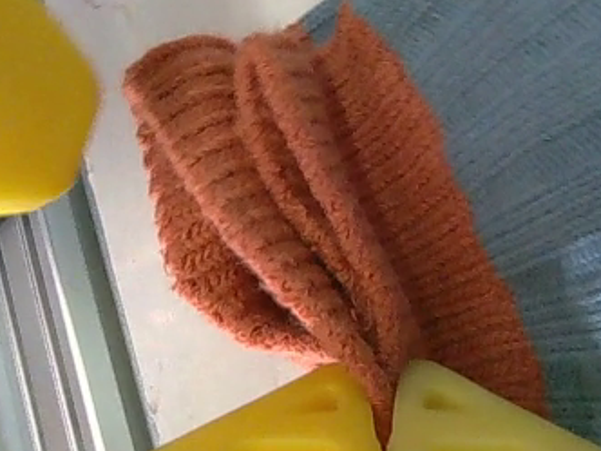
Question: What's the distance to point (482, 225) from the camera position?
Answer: around 0.096 meters

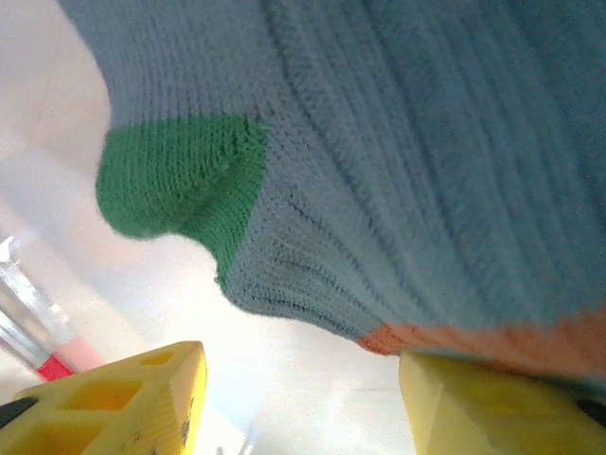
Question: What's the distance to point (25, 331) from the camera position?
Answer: around 0.393 meters

